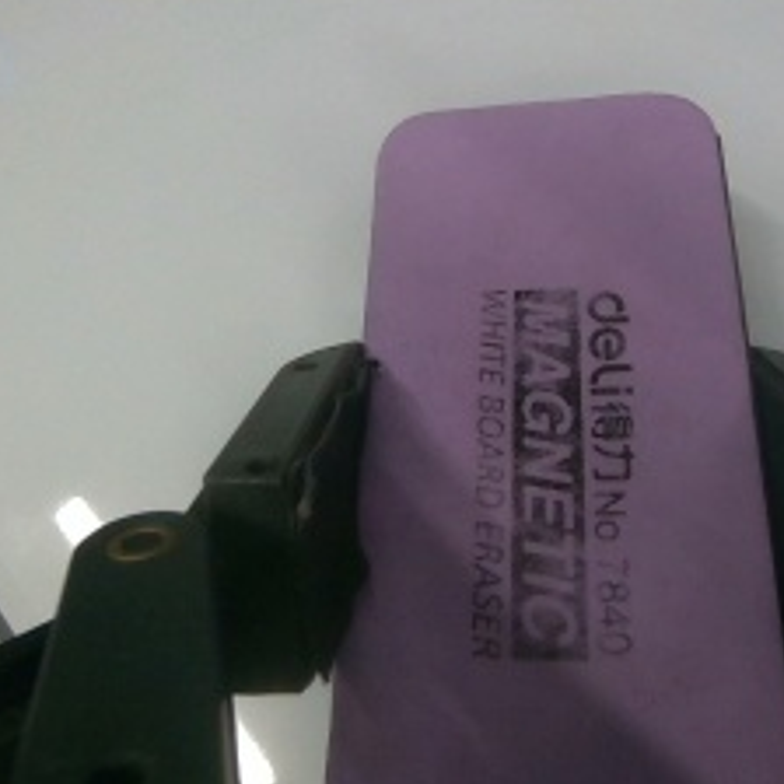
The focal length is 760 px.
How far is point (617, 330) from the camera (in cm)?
8.6
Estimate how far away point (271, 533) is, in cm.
6.7
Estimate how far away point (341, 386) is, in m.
0.08
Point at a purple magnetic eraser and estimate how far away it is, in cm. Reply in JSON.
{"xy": [561, 659], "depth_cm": 7.5}
